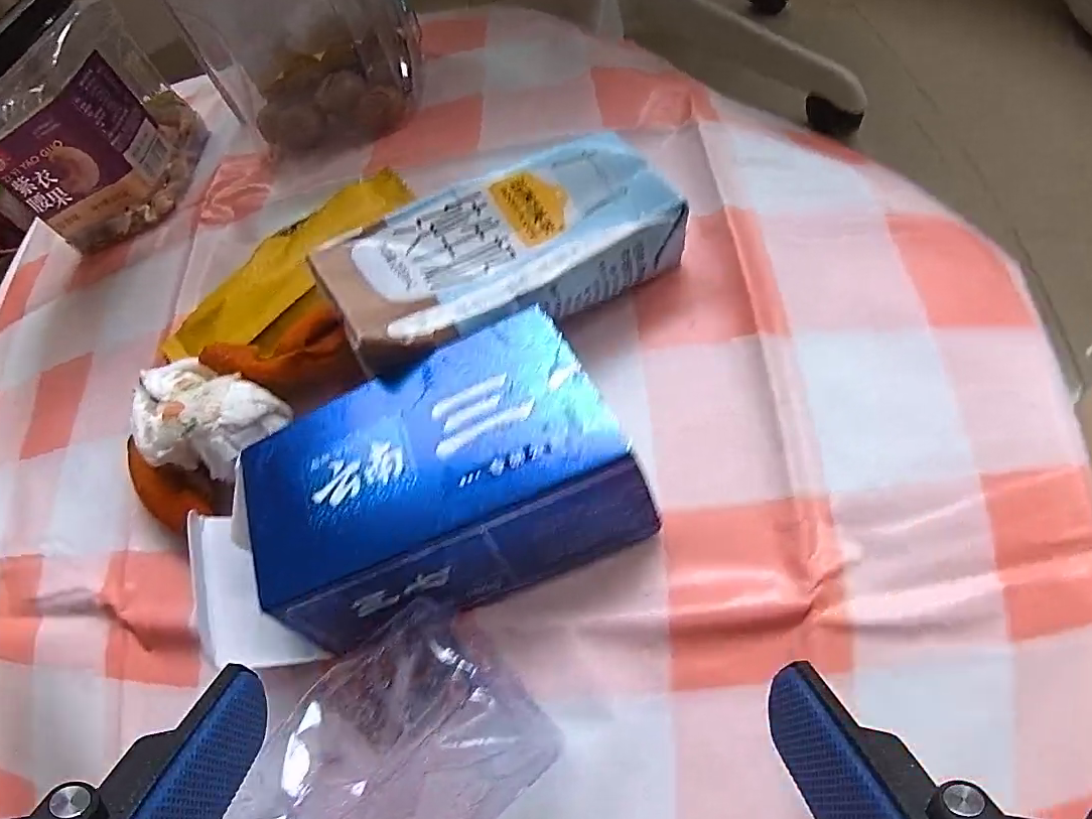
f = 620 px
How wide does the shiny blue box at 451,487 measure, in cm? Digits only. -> 7.1
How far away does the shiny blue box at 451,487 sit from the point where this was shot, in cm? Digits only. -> 15.6
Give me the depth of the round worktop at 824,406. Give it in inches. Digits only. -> 7.2
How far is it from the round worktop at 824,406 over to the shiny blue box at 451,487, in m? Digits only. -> 0.121
